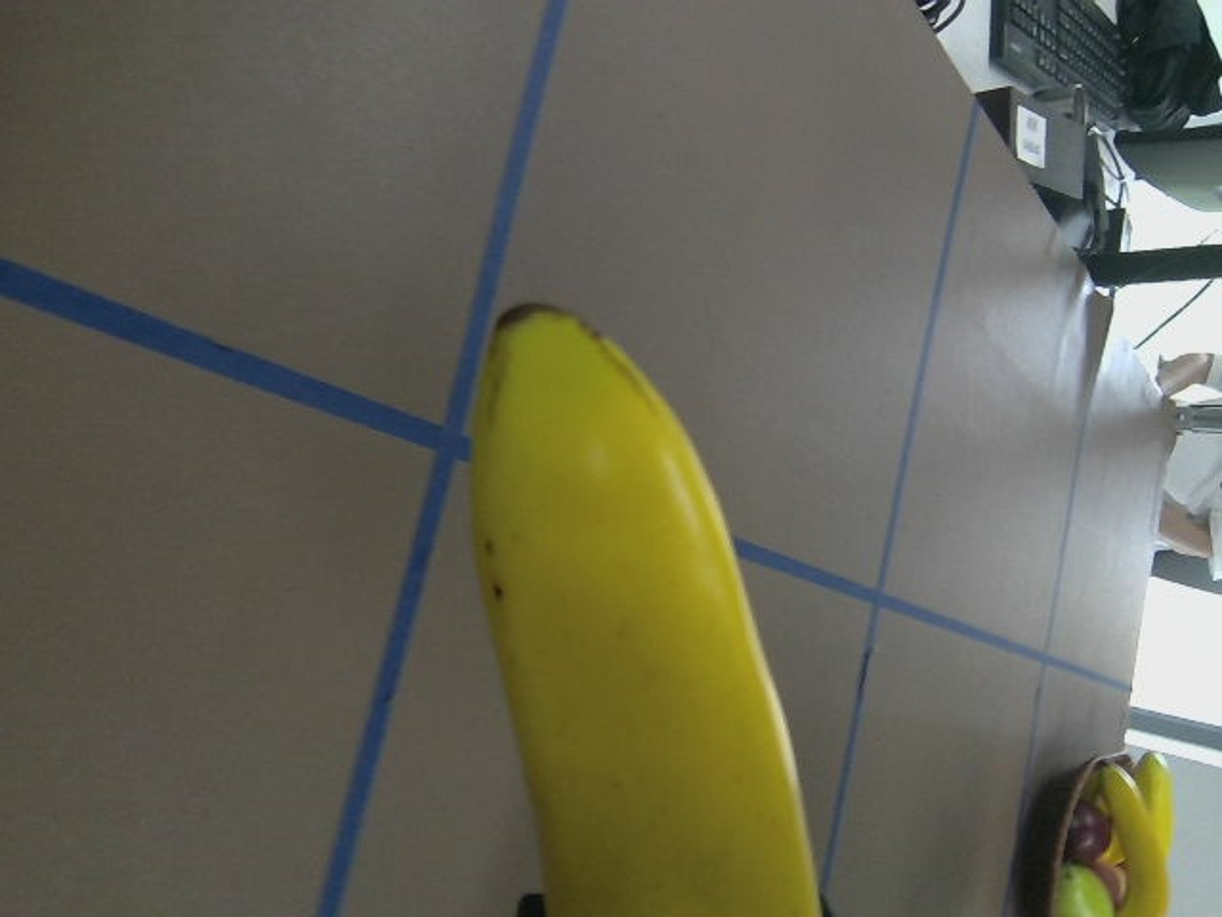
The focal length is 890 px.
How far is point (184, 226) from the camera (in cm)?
27.6
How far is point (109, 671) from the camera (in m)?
0.272
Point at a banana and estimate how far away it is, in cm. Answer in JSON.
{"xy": [634, 669], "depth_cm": 11.3}
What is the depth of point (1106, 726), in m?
1.110
